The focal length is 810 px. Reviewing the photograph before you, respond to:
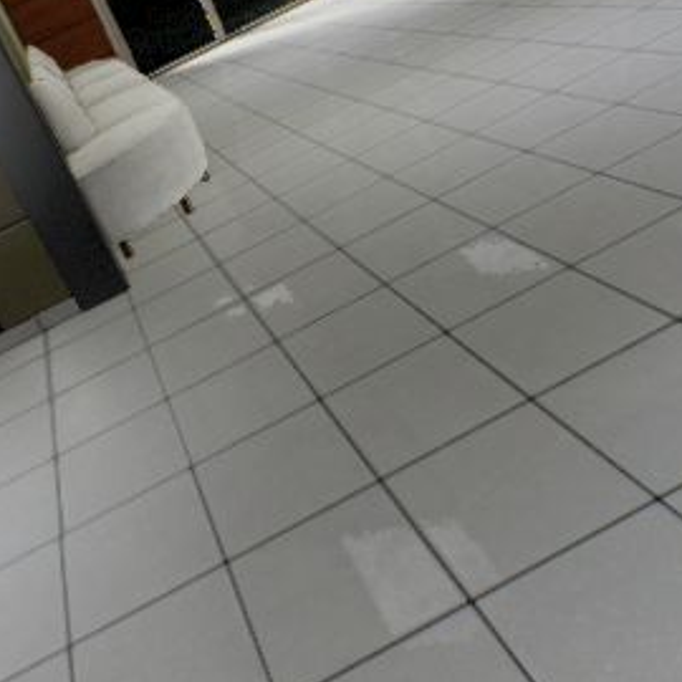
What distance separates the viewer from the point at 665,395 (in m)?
2.38

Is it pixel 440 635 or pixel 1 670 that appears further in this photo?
pixel 1 670

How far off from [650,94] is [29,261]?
3153mm

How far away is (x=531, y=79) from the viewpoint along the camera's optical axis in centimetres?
473

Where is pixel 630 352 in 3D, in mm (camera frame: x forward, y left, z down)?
(2566, -808, 11)

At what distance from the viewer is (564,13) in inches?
218

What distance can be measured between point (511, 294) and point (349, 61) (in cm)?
426

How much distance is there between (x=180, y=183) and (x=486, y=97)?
185 cm

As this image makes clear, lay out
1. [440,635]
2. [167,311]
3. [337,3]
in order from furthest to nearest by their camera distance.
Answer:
[337,3], [167,311], [440,635]

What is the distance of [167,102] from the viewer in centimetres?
506

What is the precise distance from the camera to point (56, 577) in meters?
2.55

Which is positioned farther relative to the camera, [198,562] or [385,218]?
[385,218]

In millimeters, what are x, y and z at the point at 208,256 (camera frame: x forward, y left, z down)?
(4274, 729, -469)

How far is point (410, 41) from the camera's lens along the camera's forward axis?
6449 millimetres

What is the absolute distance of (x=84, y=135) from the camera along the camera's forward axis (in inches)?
192

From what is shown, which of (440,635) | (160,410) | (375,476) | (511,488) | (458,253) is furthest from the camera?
(458,253)

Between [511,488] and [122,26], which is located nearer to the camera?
[511,488]

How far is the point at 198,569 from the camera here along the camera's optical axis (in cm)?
239

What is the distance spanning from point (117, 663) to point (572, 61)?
4.00m

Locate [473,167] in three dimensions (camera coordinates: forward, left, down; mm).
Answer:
(4015, -610, -858)

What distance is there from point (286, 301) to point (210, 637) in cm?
167

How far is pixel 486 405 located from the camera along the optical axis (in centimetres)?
257

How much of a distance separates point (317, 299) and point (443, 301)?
0.59 metres
